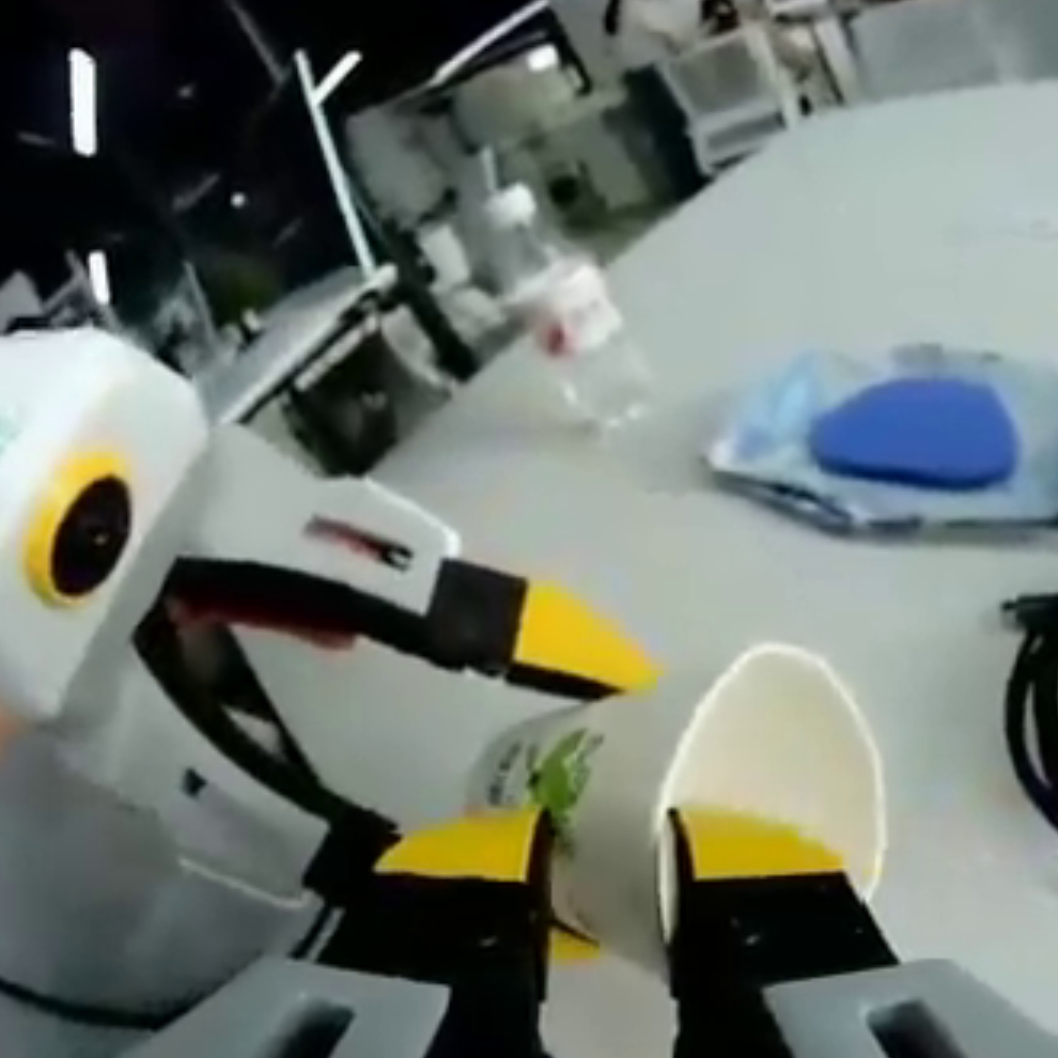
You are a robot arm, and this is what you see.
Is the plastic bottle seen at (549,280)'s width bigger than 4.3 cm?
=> Yes
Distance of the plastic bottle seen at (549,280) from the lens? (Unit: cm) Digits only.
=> 40.7
